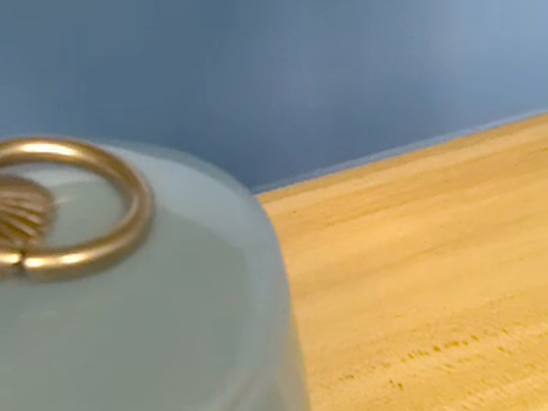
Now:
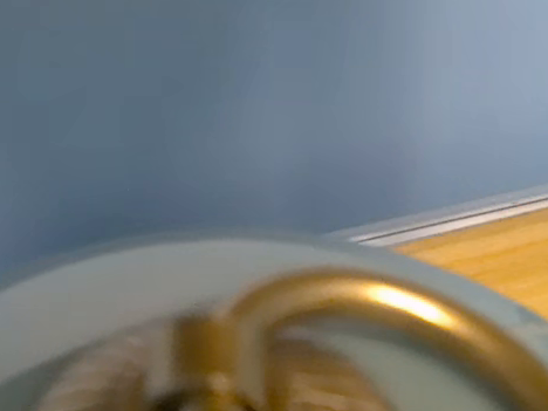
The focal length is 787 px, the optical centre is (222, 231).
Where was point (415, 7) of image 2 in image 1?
out of view
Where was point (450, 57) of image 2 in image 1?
out of view
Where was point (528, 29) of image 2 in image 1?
out of view
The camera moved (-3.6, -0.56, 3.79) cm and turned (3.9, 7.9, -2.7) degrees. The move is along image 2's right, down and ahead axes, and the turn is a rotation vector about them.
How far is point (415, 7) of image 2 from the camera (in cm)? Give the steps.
In image 1: out of view, so can't triangulate
Depth by eye ≈ 35.9 cm
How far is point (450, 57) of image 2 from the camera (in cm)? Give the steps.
In image 1: out of view, so can't triangulate
Depth by eye ≈ 37.8 cm
